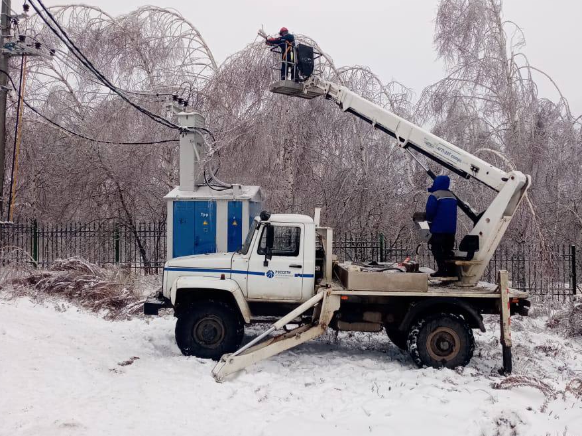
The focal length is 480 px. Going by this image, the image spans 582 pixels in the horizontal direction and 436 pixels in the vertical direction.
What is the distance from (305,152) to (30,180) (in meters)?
9.23

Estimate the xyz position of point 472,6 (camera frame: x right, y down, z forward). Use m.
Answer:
(4.90, -5.72, 12.79)

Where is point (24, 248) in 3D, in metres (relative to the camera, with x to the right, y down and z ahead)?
(-8.63, 0.98, 15.68)

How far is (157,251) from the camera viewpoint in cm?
1485

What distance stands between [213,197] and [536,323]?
7.20 meters

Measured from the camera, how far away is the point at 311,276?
23.2 feet

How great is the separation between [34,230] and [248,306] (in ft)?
32.6

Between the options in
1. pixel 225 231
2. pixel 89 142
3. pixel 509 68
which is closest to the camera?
pixel 225 231

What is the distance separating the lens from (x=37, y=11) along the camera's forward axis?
7.89 meters

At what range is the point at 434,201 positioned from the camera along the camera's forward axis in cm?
721

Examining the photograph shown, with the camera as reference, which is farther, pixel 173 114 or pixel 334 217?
pixel 334 217

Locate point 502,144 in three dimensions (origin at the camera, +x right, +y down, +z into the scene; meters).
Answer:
(5.74, -2.01, 12.81)

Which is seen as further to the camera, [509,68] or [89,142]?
[89,142]

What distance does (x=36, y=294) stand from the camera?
36.4 ft

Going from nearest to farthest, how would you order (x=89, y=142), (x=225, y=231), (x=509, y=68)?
(x=225, y=231) → (x=509, y=68) → (x=89, y=142)

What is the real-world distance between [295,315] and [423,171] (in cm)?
780

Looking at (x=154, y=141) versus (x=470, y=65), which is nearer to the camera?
(x=470, y=65)

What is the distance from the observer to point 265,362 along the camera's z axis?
7105 millimetres

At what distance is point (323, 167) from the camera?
544 inches

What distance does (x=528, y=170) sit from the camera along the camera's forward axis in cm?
1220

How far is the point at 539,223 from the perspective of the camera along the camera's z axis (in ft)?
36.5

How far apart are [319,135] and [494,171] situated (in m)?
6.78

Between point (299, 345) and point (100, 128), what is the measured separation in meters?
10.4
